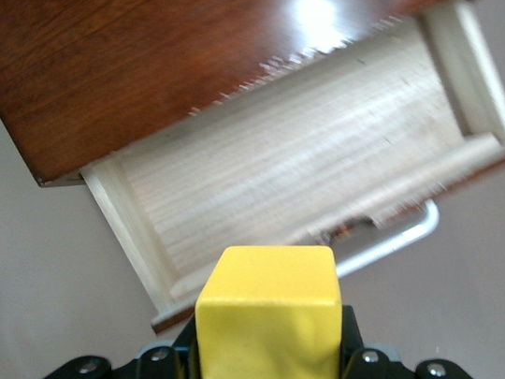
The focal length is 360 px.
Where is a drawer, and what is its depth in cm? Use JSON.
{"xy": [362, 131], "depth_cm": 32.9}
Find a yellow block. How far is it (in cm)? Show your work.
Location: (268, 304)
Edge pixels: (197, 331), (340, 331)
Size in the image = 340 - 197 = 143 px
Actual size ≈ 5.0 cm
Distance = focal length · actual size / size in the image = 360 · 5.0 / 143 = 12.6 cm
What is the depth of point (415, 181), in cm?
29.1
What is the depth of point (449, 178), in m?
0.271
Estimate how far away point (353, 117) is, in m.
0.328
